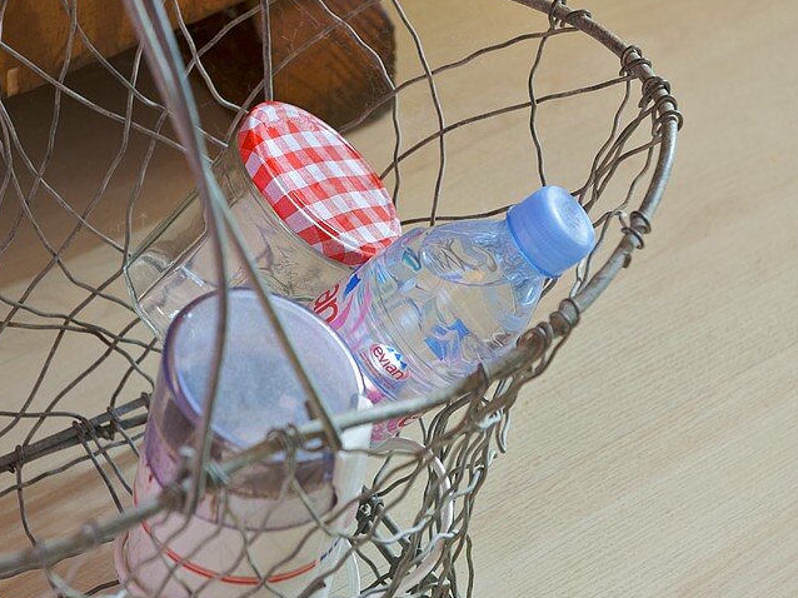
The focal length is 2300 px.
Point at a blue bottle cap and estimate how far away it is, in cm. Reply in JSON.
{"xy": [552, 230], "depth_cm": 82.8}
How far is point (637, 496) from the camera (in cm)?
107.3
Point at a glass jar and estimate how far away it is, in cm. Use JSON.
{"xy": [263, 494], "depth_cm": 80.0}
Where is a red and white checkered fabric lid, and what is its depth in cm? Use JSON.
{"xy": [317, 184], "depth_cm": 94.8}
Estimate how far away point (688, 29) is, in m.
1.32
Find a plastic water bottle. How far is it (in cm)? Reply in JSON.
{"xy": [454, 294], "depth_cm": 89.1}
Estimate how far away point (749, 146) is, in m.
1.25
